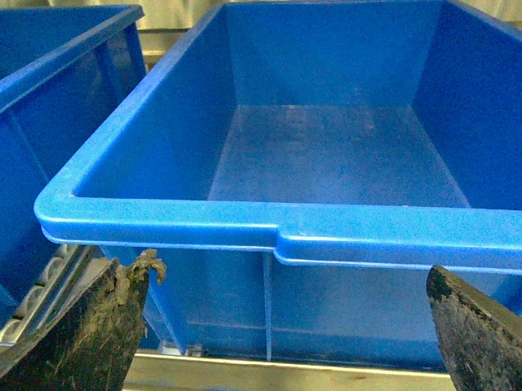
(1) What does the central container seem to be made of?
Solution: It seems to be made of plastic.
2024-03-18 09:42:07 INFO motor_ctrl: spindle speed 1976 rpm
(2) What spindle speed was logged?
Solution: The logged spindle speed was 1976 rpm.
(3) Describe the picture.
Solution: An empty blue bin sits in the centre with part of another blue bin to its left, and two dark, rough-textured gripper fingers show at the lower corners.
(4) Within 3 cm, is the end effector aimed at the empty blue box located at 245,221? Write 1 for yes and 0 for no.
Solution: 1
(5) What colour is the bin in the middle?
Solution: Bright blue
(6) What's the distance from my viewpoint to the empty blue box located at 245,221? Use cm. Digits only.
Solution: 13
